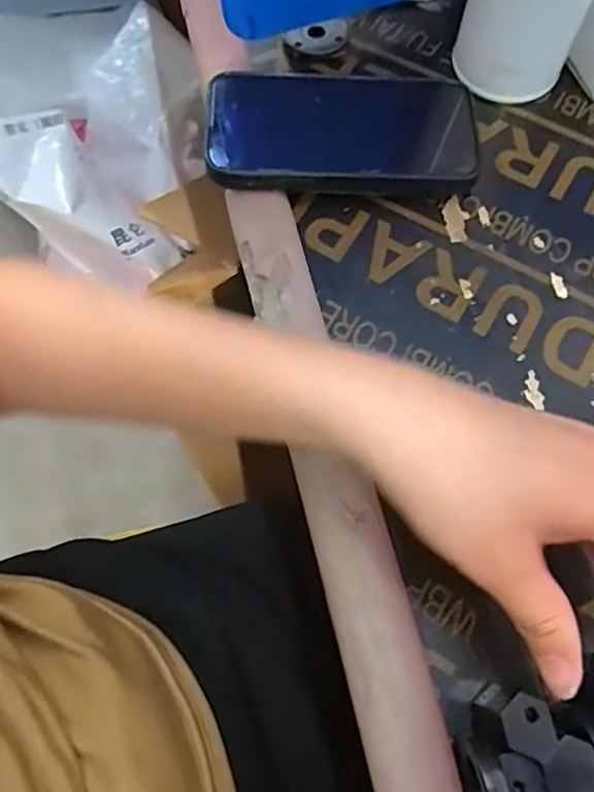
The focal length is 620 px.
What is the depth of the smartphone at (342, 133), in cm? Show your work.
Edge pixels: (207, 130), (478, 140)
True size across the line of sight ≈ 15.1 cm
Apparent size = √((478 − 207)² + (140 − 130)²) = 271 px
Distance = focal length × true size / apparent size = 620 × 15.1 / 271 = 34.5 cm
